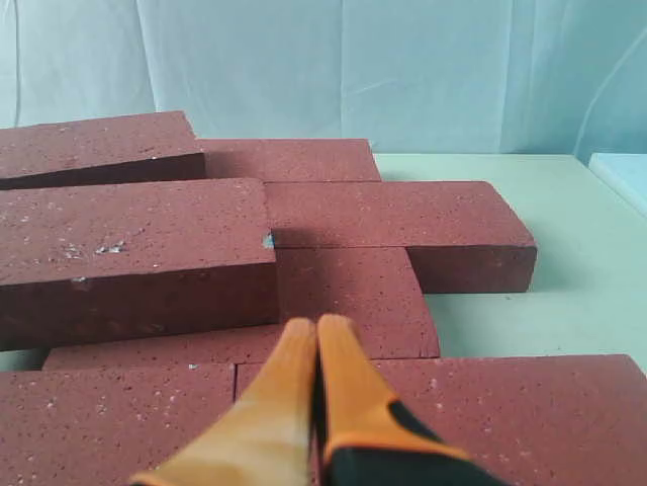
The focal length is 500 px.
the brick at (154, 258) left-right relation to gripper: left
tool tip to the brick at (154, 258) along axis (mm): 172
